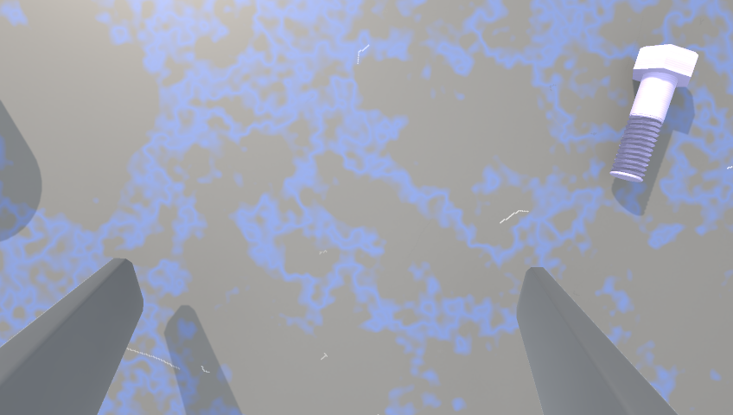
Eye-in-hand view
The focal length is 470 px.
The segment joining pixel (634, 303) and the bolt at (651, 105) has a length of 5.3 centimeters.
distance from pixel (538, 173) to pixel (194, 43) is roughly 9.7 centimeters
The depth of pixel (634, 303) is 12.7 centimeters.
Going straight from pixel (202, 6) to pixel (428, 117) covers 6.6 centimeters.
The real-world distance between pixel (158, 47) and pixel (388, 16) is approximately 6.1 centimeters.
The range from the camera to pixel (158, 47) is 12.2 centimeters.
